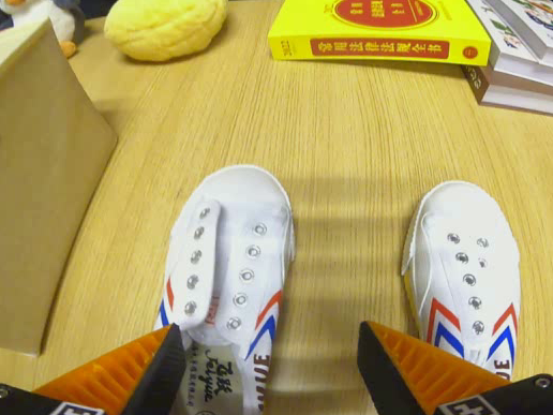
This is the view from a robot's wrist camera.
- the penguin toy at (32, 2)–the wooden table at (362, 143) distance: 0.545 metres
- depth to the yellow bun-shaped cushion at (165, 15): 0.346 metres
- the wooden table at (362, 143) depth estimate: 0.320 metres
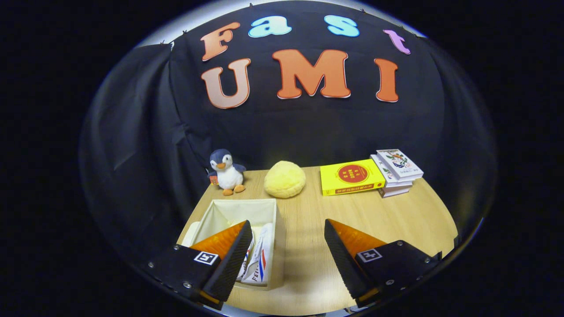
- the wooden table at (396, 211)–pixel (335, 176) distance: 0.315 metres
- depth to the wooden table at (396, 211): 0.404 metres
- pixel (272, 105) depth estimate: 0.670 metres
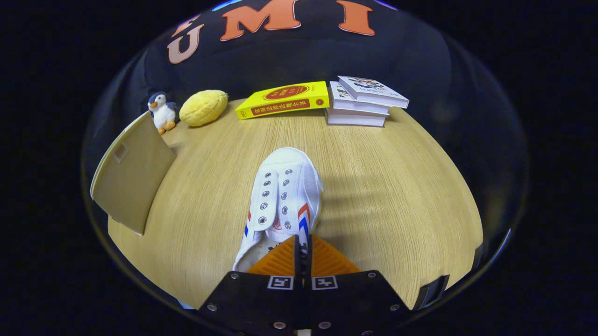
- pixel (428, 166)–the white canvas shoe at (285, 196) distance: 0.307 metres
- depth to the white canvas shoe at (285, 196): 0.158 metres
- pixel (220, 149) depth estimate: 0.312 metres
